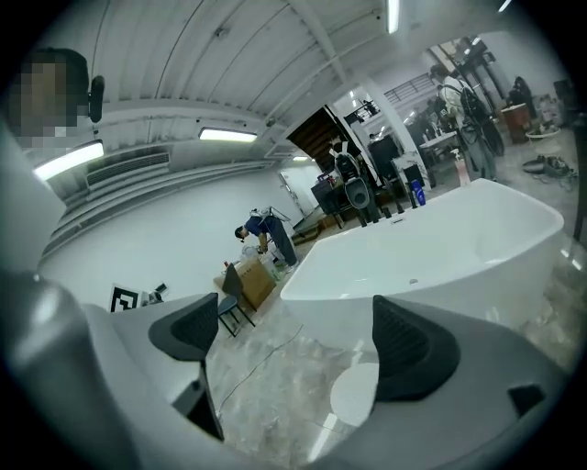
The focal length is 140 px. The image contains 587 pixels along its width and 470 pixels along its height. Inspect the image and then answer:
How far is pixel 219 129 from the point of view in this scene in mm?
1589

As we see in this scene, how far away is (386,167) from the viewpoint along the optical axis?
257.3cm

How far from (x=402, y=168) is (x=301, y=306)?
2.654m

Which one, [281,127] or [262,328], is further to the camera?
[281,127]

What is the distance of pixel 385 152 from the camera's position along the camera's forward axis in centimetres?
246.0

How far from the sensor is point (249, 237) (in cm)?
308.6

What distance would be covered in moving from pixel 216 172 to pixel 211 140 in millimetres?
672

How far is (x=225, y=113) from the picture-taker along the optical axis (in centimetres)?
147.3

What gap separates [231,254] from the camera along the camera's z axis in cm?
260.3

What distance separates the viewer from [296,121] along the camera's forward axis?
2725 mm

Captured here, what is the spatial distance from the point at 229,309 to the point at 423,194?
6.761 ft

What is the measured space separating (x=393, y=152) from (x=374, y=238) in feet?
9.029

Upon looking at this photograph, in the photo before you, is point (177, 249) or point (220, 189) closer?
point (177, 249)

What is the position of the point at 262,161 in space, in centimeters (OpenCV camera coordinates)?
(-97.5, -201.3, 367.2)

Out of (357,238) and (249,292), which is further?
(249,292)

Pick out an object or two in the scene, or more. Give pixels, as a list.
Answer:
- mat (356, 392)

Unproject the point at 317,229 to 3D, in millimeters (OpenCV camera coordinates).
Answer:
(527, -35, 3450)

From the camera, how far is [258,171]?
4085 mm
